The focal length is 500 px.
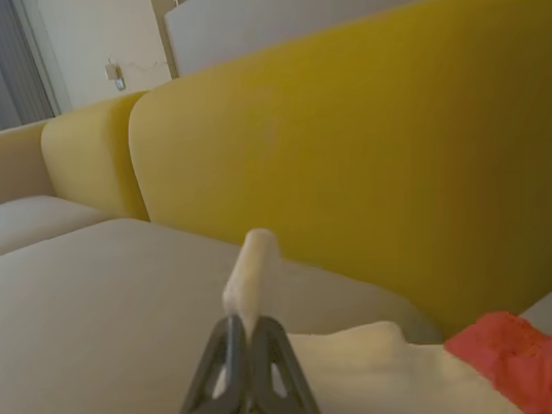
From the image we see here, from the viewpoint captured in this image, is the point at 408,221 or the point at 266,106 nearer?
the point at 408,221

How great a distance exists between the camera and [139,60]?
197.1cm

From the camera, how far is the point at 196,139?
3.634 ft

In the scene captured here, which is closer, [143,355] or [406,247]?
[143,355]

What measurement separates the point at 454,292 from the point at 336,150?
0.259 meters

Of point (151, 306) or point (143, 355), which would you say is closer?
point (143, 355)

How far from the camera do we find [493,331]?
40.1 cm

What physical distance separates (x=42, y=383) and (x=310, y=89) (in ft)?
1.804

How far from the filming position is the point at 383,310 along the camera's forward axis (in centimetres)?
62.2

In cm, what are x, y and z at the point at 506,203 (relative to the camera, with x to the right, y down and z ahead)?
(27.5, -0.3, 62.6)

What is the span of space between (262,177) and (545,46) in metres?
0.469

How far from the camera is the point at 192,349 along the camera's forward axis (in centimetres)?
55.8

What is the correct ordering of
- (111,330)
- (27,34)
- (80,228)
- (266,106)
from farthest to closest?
1. (27,34)
2. (80,228)
3. (266,106)
4. (111,330)

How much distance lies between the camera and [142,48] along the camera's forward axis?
1.926 metres

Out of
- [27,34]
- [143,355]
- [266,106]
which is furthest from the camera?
[27,34]

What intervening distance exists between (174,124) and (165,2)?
0.758m

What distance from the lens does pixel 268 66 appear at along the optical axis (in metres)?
0.902

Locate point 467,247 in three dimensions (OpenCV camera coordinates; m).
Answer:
(0.233, 0.051, 0.629)

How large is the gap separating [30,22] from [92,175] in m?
1.721

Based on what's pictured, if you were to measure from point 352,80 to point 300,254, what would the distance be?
30.9 cm

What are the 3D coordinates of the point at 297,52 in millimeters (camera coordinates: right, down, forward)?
(32, -241, 845)

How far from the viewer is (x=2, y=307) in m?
0.859

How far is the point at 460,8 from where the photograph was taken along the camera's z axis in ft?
2.050
